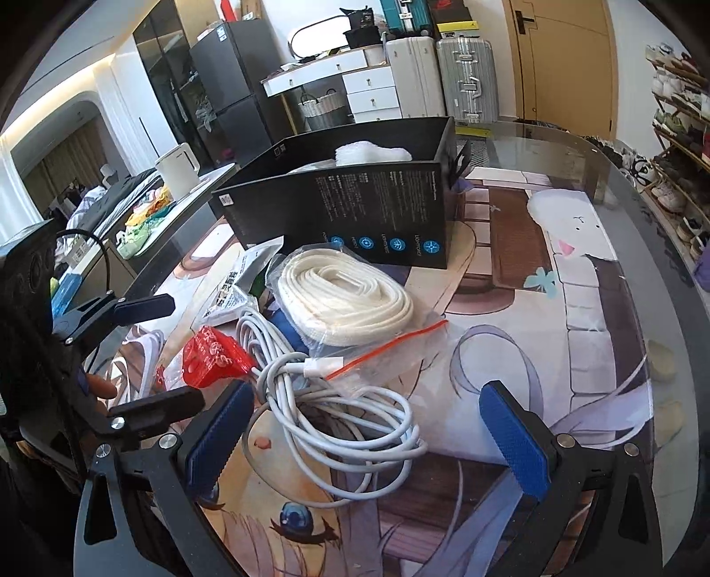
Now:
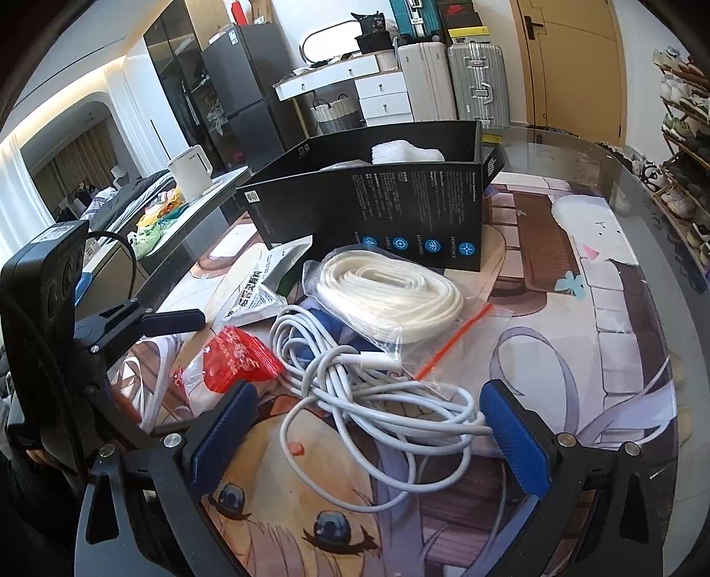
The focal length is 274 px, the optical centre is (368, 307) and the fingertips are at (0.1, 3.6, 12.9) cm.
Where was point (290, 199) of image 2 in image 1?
[261, 201]
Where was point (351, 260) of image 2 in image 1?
[312, 259]
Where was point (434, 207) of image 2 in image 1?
[396, 207]
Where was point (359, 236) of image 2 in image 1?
[327, 236]
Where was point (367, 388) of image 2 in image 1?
[319, 390]
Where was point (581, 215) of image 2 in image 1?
[559, 210]
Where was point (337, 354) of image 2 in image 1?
[283, 363]
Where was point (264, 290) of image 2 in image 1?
[237, 291]
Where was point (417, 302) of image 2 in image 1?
[369, 306]
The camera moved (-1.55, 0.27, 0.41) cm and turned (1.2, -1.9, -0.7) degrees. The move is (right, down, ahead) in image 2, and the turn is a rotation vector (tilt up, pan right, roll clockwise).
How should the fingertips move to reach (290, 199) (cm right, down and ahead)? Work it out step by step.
In image 1: (261, 201)
Lens distortion: too large to triangulate
Depth by eye ≈ 17.2 cm
Right of the camera ≈ -5.4 cm
Down from the camera ≈ -7.5 cm
From the fingertips = (right, down, depth) - fingertips = (-5.4, -7.5, 17.2) - (0.1, 3.6, 12.9) = (-5.5, -11.1, 4.3) cm
Is that point where the fingertips would close? no
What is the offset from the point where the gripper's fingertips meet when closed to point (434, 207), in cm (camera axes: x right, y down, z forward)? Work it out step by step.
In image 1: (396, 207)
Lens distortion: too large to triangulate
Depth by eye ≈ 14.2 cm
Right of the camera ≈ 3.7 cm
Down from the camera ≈ -5.6 cm
From the fingertips = (right, down, depth) - fingertips = (3.7, -5.6, 14.2) - (0.1, 3.6, 12.9) = (3.6, -9.2, 1.3) cm
Is that point where the fingertips would close? no
